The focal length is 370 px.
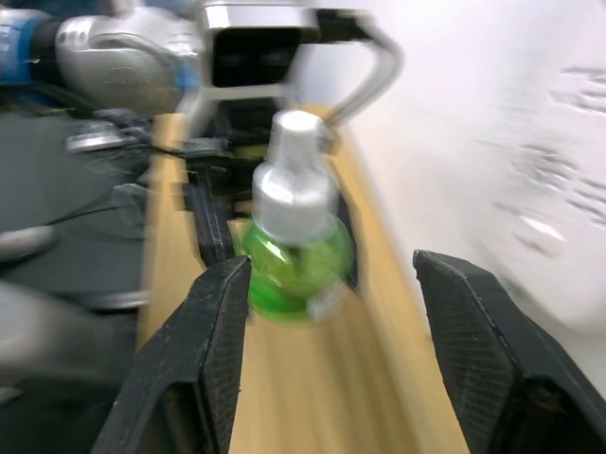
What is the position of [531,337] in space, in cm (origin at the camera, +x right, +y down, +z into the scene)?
(3.9, 1.9, 6.2)

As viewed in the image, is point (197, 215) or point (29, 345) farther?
point (29, 345)

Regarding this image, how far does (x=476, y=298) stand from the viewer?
0.230 ft

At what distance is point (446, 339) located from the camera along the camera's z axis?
0.082m

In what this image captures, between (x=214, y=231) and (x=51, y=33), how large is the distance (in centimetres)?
19.6

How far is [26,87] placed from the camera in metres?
0.256

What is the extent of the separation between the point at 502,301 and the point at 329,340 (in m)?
0.323

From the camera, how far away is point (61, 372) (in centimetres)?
41.5

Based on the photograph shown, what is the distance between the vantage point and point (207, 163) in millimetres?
196

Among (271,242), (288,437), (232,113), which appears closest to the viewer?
(271,242)

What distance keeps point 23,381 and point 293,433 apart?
0.945 ft

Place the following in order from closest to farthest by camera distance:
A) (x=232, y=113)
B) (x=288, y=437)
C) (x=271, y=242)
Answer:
(x=271, y=242)
(x=232, y=113)
(x=288, y=437)

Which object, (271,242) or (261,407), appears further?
(261,407)

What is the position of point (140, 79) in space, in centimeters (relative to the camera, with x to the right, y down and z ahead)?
(-10.6, -9.5, 24.2)

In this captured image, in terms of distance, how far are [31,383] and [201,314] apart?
0.444m

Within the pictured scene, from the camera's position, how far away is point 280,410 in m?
0.322

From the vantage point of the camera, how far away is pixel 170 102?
252mm

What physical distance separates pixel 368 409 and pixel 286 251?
10.02 inches

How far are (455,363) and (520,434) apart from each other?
0.058 feet

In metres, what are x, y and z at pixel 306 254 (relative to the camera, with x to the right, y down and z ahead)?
(0.002, 0.012, 0.151)

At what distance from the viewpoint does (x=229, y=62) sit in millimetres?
173

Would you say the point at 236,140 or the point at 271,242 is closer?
the point at 271,242

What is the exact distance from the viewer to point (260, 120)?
200mm
